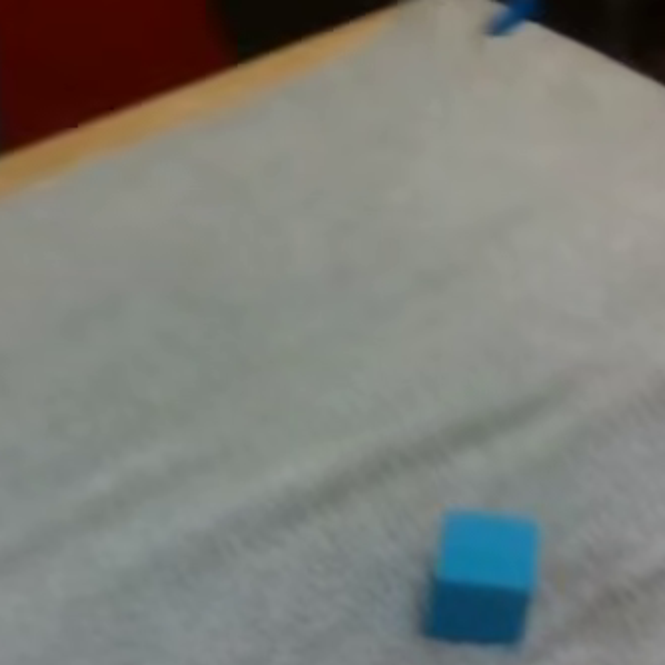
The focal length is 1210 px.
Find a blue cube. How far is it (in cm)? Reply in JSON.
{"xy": [486, 564], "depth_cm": 46.1}
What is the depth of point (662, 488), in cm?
53.7
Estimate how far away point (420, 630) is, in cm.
48.4
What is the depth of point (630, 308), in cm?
62.1
